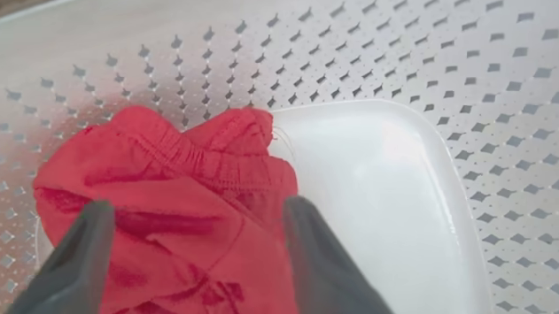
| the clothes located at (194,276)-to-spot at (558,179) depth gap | 0.068 m. |
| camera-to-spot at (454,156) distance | 0.291 m. |
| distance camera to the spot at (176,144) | 0.196 m. |
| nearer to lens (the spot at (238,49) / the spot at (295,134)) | The spot at (238,49). |
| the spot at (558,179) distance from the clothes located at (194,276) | 0.189 m. |
